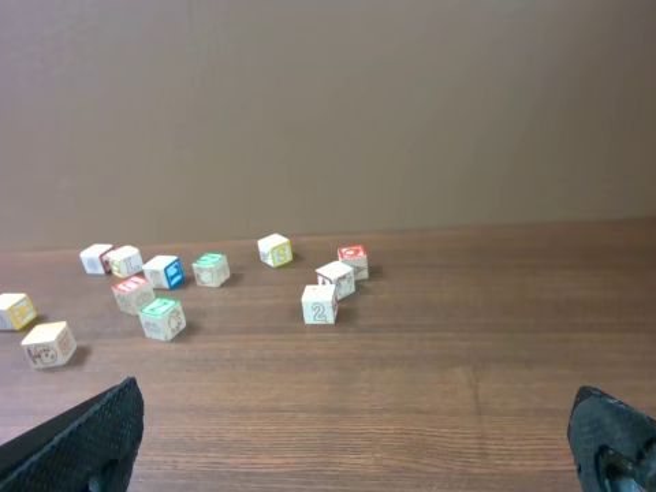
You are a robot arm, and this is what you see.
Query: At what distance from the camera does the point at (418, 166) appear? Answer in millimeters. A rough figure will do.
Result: Roughly 580 millimetres.
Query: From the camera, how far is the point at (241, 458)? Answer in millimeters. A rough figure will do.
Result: Roughly 312 millimetres.
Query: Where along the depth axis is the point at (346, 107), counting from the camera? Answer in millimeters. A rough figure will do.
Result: Roughly 558 millimetres.
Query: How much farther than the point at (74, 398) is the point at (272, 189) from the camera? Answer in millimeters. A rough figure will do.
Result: Roughly 229 millimetres.
